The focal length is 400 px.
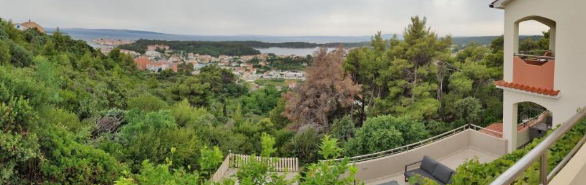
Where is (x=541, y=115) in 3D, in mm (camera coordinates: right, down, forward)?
(10334, 949, 15791)

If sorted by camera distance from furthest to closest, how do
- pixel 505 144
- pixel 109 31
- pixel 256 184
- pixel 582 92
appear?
pixel 109 31 → pixel 505 144 → pixel 582 92 → pixel 256 184

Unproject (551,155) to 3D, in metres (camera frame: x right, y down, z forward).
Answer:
(2.18, 0.53, 3.18)

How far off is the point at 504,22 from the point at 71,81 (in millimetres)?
24376

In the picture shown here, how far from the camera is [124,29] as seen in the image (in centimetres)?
5416

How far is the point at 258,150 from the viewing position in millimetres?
19623

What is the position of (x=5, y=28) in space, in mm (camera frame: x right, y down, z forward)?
(-23438, -5204, 34366)

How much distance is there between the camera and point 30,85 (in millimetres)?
11504

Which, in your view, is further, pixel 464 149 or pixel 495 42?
pixel 495 42

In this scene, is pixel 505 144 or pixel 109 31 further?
pixel 109 31

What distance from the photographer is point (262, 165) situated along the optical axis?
6.10m

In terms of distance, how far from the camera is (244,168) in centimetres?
607

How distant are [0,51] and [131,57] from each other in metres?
22.4

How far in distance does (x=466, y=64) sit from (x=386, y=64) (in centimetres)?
486

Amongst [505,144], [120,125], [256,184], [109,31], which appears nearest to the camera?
[256,184]

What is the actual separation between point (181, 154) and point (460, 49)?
832 inches

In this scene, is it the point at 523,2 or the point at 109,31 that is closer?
the point at 523,2

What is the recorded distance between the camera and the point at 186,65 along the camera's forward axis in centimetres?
4858

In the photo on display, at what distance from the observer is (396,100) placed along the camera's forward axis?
23.5 m

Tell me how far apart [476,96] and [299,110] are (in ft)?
34.7

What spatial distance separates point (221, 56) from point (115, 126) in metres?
37.7

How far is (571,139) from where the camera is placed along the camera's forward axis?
11.9 ft

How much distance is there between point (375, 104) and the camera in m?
23.4
